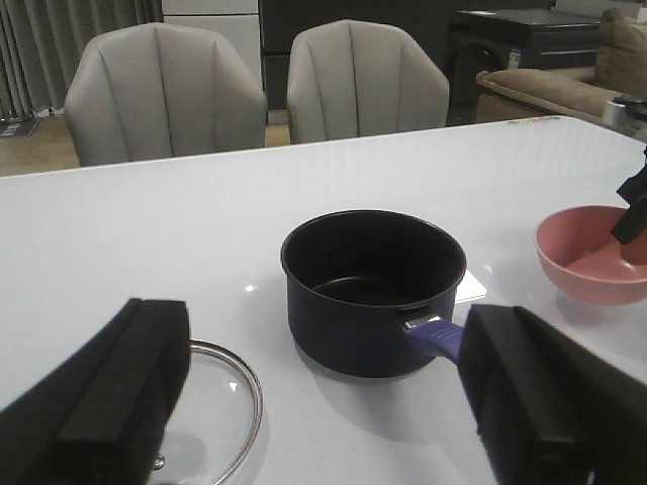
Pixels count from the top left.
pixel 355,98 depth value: 143.9 cm.
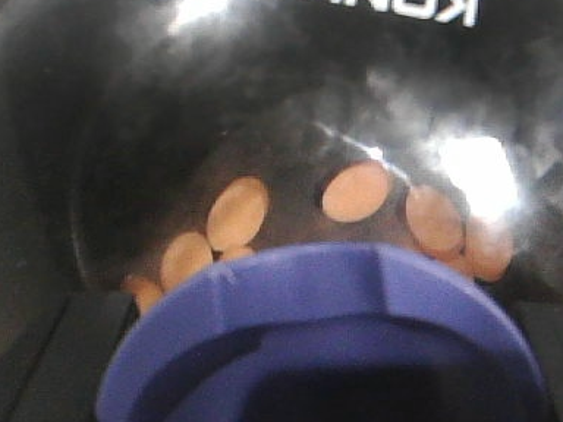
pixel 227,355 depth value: 8.3 cm.
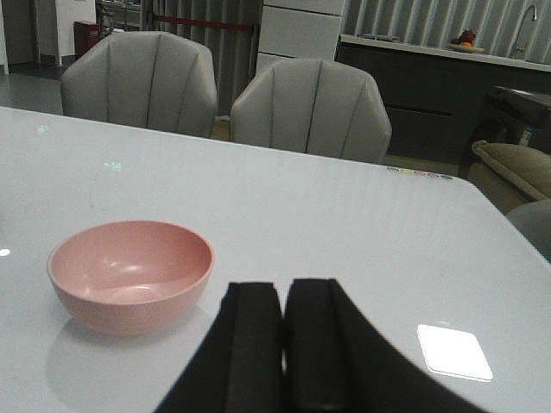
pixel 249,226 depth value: 57.2 cm.
